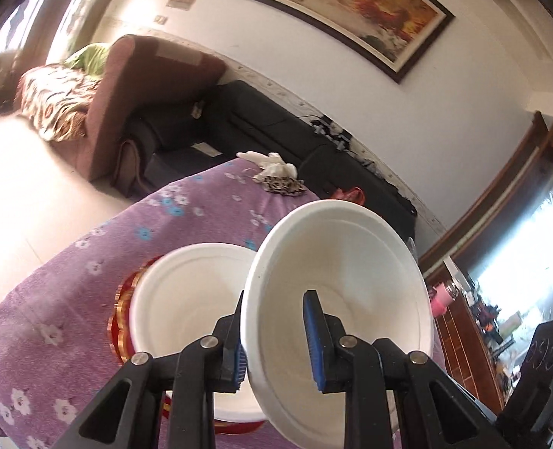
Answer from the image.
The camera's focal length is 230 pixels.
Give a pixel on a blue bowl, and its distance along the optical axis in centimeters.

I don't see any blue bowl in this image.

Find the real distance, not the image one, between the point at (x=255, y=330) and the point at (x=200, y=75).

About 167.0 centimeters, straight-line.

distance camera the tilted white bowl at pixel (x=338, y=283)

Looks like 16.4 centimeters.

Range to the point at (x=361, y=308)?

Estimated at 16.7 centimeters.

